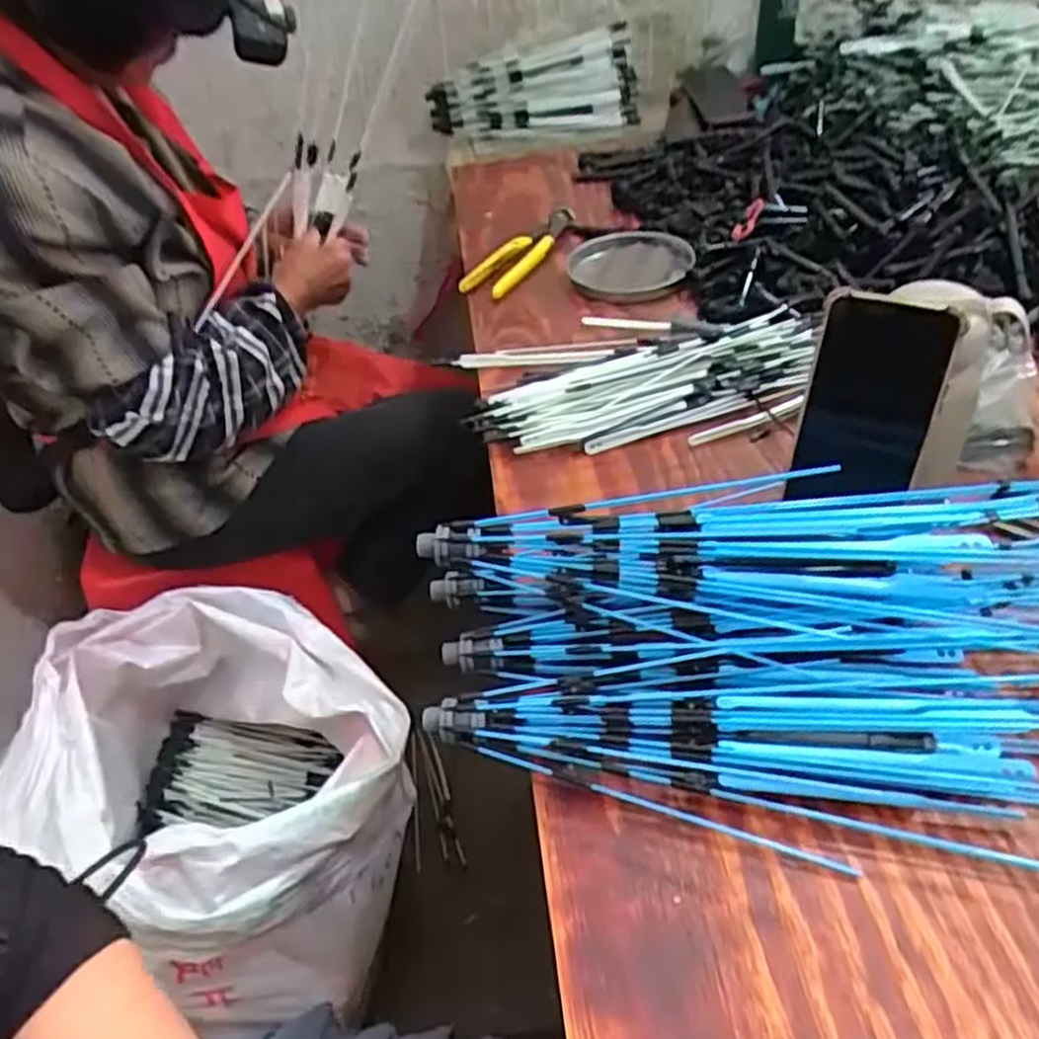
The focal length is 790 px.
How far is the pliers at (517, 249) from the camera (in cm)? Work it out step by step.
Opposite edges: (466, 294), (567, 208)
Physical size across the line of sight ≈ 14.9 cm
Size in the image = √((567 - 466)² + (294 - 208)²) = 133 px
Distance = focal length × physical size / size in the image = 790 × 14.9 / 133 = 88.5 cm
